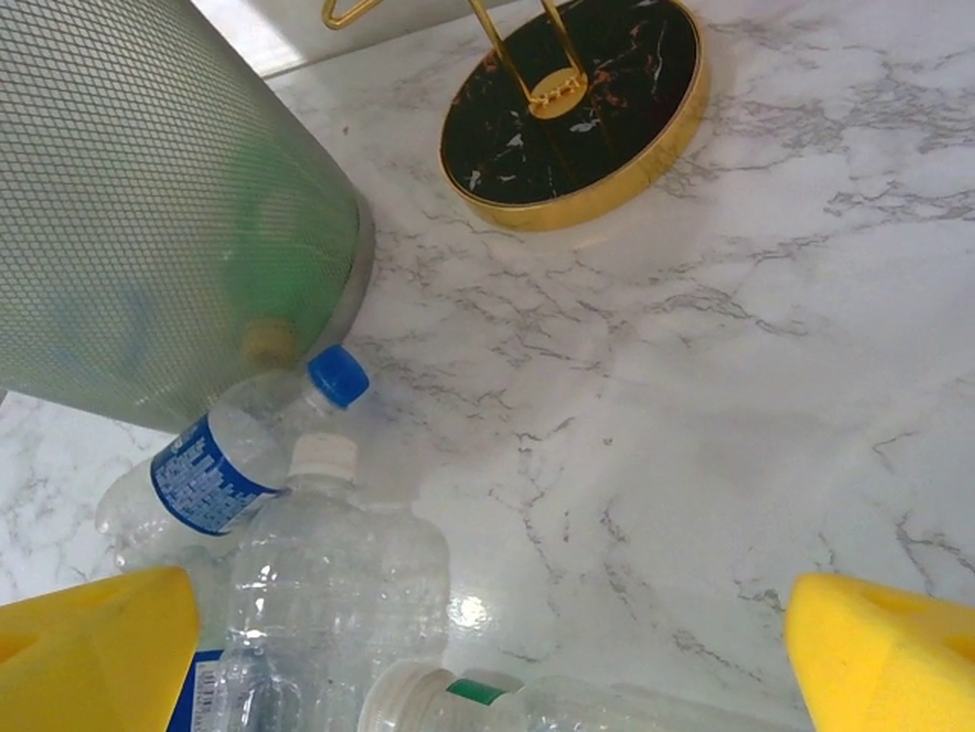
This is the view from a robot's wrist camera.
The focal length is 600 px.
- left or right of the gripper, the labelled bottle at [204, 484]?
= left
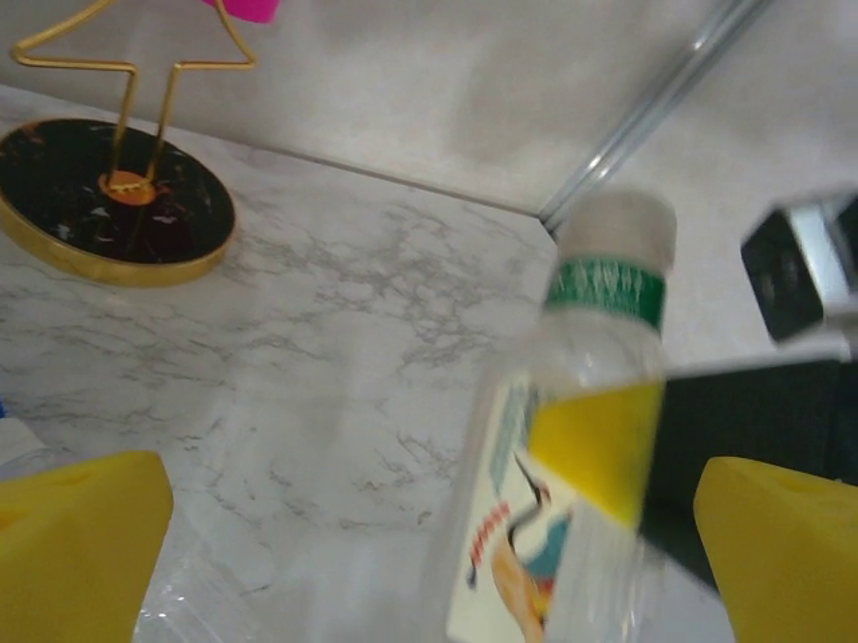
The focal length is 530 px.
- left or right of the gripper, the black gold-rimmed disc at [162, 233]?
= left
